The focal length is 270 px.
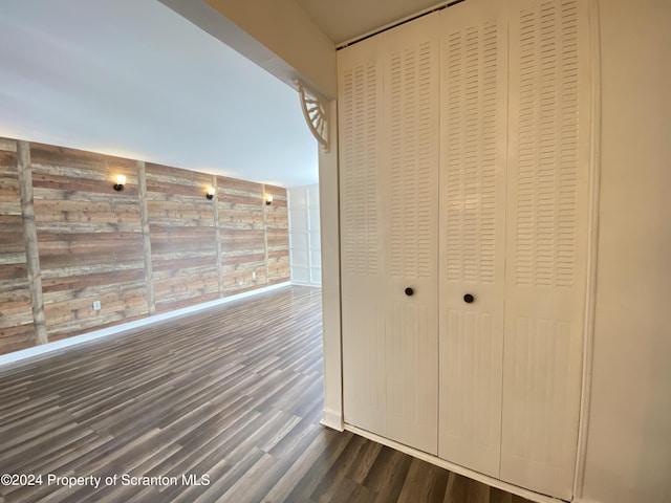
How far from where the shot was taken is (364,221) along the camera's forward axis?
165 cm

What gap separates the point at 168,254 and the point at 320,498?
14.5 feet

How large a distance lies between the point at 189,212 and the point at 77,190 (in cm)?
154

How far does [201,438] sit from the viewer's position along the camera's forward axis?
5.88ft

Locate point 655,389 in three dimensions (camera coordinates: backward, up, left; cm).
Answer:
(-110, -57, -132)

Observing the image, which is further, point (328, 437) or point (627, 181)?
point (328, 437)

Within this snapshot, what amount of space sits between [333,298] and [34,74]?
263 cm

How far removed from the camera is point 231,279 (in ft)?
18.5

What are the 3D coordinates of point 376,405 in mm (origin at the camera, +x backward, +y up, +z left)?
(-1717, -992, -268)

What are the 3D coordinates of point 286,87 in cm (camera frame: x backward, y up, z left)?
(-219, 135, 40)

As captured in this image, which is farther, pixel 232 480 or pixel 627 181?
pixel 232 480

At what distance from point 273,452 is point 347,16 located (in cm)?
259

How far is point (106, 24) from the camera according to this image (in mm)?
1458

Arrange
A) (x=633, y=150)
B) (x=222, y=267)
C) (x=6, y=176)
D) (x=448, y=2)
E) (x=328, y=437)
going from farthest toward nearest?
(x=222, y=267) > (x=6, y=176) > (x=328, y=437) > (x=448, y=2) > (x=633, y=150)

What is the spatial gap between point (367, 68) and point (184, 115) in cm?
198

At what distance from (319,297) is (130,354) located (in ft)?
11.0

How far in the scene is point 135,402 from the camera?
2207 millimetres

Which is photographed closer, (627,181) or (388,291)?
(627,181)

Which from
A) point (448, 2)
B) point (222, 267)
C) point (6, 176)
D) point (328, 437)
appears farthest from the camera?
point (222, 267)

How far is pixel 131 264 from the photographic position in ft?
13.5

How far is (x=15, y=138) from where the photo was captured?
306 centimetres

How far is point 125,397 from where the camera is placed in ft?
7.49

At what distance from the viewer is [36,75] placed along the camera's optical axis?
74.2 inches
